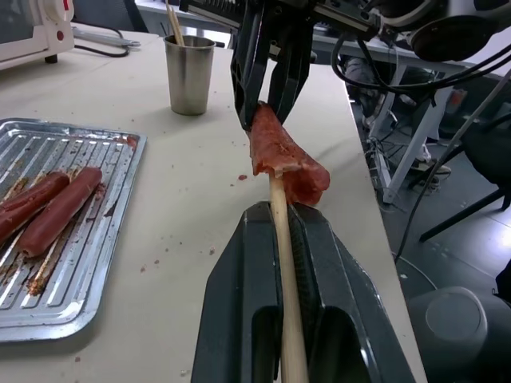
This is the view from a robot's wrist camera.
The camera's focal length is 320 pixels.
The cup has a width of 5 cm.
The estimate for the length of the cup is 10 cm.
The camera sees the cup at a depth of 38 cm.
